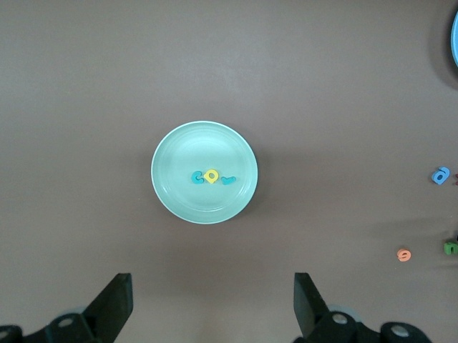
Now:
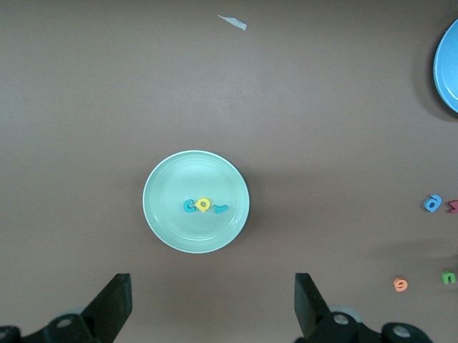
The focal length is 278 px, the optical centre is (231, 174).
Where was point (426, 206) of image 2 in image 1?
[433, 179]
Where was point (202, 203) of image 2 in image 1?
[210, 174]
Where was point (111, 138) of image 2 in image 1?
[118, 109]
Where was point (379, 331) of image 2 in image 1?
on the gripper
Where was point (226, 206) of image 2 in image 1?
[234, 178]
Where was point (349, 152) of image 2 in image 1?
[359, 123]
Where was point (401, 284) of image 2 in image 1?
[404, 255]
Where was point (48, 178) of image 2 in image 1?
[55, 149]
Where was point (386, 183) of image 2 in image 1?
[395, 155]
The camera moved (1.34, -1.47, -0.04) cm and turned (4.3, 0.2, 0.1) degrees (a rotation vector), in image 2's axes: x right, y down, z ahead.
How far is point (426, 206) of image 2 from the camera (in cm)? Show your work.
In image 1: (433, 179)
Lens distortion: small
Without the rotation = (433, 179) rotated by (-4.3, -0.2, -0.1) degrees = (432, 200)
Disparity in x = 432 - 426 = 6 px, too small to triangulate
Depth ≈ 53.7 cm
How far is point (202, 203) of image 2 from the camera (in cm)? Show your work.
In image 1: (210, 174)
Lens distortion: small
Without the rotation = (210, 174) rotated by (-4.3, -0.2, -0.1) degrees = (209, 195)
Disparity in y = 195 - 203 = -8 px, too small to triangulate
Depth ≈ 53.1 cm
